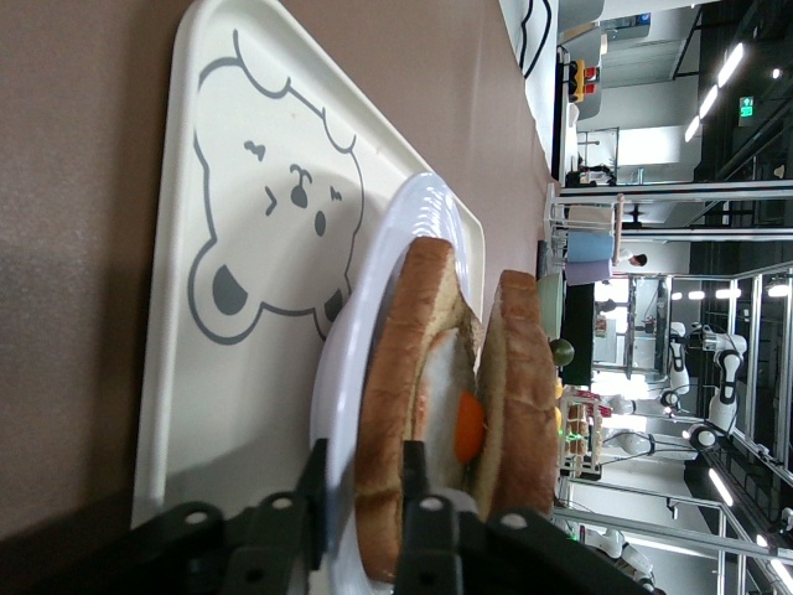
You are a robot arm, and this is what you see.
Teleop check — nudging the hand 1 centimeter forward, would it still be short of the egg yolk @ [468, 434]? Return JSON. -> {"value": true}
The egg yolk @ [468, 434], left of the hand or right of it? Return JSON. -> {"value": "right"}
so is the plate @ [423, 210] left of the tool tip or what
Return JSON. -> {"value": false}
To point directly at the egg yolk @ [468, 434], which way does the arm need to shift in the wrist camera view, upward or downward? Return JSON. -> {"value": "up"}
In the camera on the hand, the plate @ [423, 210] is how much up or down from the gripper center line in centimetres? Return JSON. Use signs: + is up. -> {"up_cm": 9.9}
depth from camera for the plate @ [423, 210]
(Unit: centimetres) Return JSON. -> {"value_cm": 22.0}
